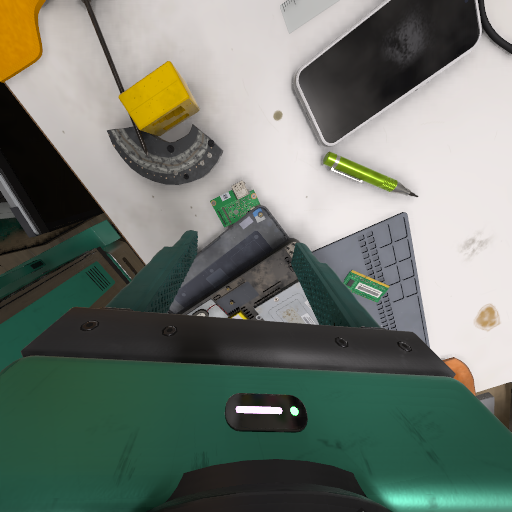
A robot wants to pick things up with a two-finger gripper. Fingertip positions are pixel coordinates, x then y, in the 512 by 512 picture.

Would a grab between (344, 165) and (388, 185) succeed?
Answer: No

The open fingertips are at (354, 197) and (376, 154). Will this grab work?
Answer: Yes

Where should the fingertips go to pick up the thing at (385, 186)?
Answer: [[361, 195], [380, 161]]

